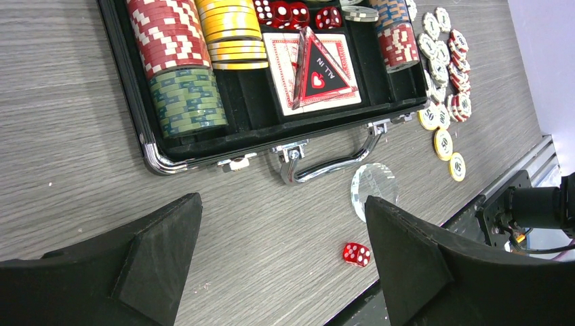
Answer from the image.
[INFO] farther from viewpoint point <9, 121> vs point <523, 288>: point <9, 121>
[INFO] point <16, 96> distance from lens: 15.9 cm
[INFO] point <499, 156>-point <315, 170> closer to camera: point <315, 170>
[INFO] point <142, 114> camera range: 16.0 cm
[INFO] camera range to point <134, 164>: 18.7 cm
